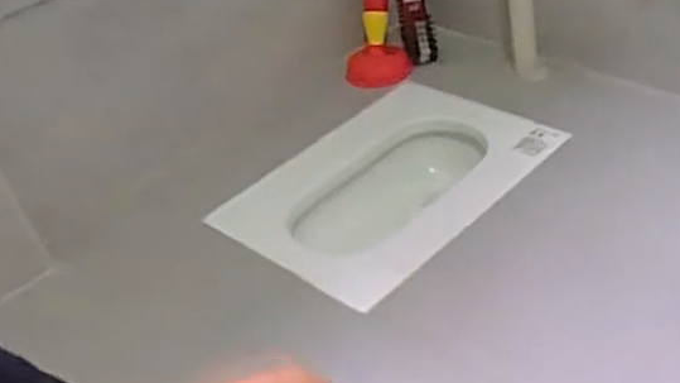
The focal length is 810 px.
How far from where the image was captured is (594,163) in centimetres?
140.3

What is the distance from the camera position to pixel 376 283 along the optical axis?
4.022 ft

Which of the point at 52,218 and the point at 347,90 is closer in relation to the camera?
the point at 52,218

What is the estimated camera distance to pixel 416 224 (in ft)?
4.249

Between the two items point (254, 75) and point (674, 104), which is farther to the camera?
point (254, 75)

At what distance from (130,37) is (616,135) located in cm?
89.6

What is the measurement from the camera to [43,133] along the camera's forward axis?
145.3cm

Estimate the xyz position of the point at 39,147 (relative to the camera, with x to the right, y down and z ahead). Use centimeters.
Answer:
(-51.0, -7.4, 146.0)

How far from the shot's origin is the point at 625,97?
148.0 cm

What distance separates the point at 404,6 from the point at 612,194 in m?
0.607

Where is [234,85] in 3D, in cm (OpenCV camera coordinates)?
(-21.6, -22.0, 173.5)

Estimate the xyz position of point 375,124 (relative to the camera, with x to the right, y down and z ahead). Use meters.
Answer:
(0.074, -0.132, 1.609)

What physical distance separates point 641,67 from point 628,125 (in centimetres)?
26.4

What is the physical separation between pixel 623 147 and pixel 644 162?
1.85 inches

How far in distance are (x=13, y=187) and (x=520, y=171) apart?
87.0cm

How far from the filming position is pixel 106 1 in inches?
56.05

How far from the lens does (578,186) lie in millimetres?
1396

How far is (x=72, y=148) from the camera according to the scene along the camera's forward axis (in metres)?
1.485

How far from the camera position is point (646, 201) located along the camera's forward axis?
135.4 centimetres

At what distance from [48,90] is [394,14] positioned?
699mm
